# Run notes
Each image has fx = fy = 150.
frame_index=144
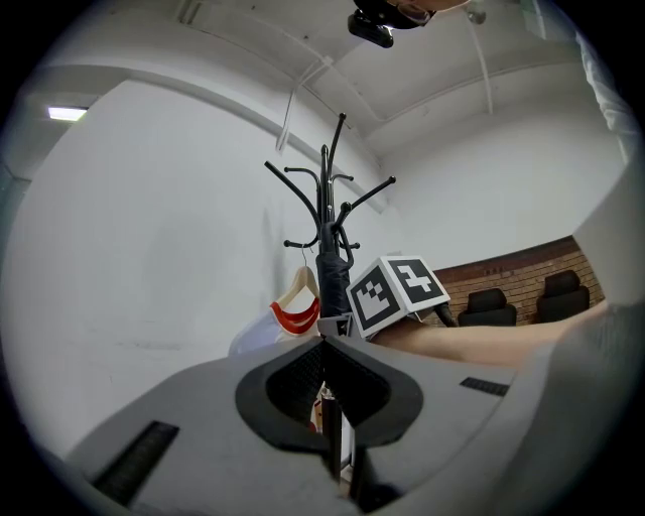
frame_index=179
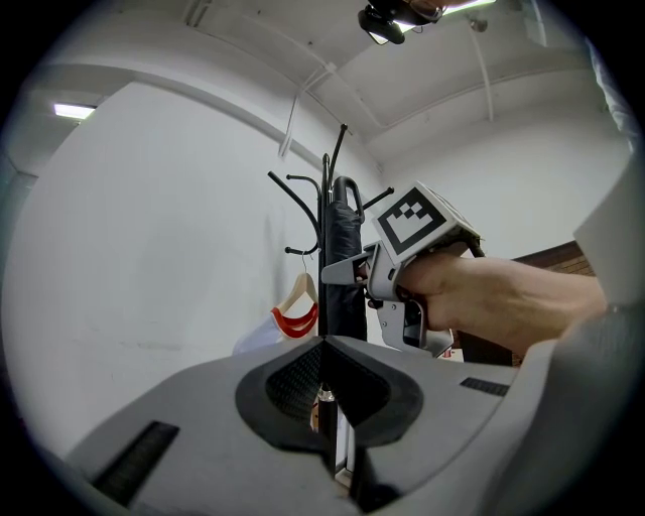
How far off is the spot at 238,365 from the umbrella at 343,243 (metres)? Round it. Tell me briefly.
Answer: Around 0.21 metres, point to point.
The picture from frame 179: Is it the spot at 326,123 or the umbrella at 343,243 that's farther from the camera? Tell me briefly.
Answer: Farther: the spot at 326,123
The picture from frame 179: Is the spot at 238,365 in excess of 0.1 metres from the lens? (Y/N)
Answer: N
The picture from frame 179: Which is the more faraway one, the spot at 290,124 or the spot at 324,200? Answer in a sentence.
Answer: The spot at 290,124 is further away.
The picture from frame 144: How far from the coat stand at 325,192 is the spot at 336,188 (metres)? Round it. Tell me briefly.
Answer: Just about 0.83 metres.
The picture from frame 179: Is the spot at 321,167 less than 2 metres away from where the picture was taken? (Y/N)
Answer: Y
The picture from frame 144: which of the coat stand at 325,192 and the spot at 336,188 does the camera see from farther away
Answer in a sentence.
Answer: I think the spot at 336,188.
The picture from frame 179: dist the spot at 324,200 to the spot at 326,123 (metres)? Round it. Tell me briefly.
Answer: Approximately 1.52 metres.
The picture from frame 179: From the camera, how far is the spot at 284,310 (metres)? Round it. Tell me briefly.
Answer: 0.31 metres.
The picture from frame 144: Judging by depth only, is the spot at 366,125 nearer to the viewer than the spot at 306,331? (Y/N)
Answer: N
